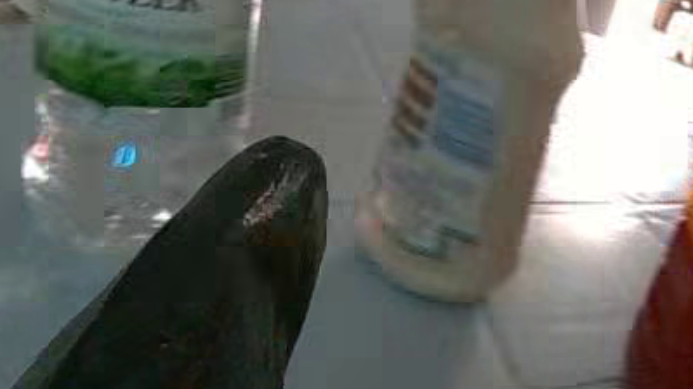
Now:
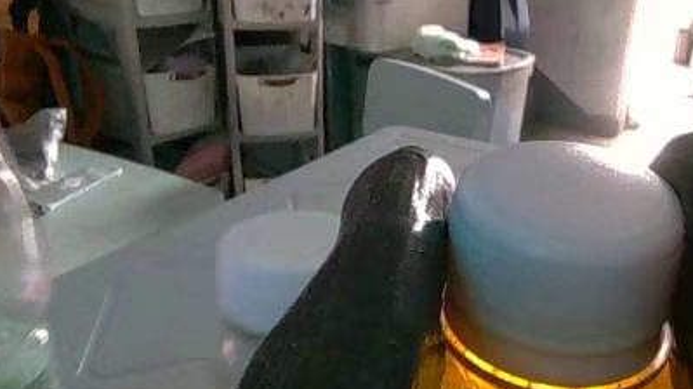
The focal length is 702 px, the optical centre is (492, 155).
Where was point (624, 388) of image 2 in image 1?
moved
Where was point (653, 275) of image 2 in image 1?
on the gripper
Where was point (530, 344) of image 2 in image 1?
moved
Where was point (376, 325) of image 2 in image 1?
on the gripper
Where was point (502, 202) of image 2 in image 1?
moved
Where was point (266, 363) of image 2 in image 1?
on the gripper
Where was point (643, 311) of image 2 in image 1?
on the gripper
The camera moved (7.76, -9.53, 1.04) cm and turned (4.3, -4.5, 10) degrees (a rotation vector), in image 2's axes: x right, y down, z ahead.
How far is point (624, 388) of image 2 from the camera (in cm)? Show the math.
Same point in image 1: it moved, so can't triangulate
Estimated depth ≈ 8.1 cm
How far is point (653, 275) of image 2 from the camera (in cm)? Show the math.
Same point in image 1: it moves with the camera, so can't triangulate
Estimated depth ≈ 7.5 cm
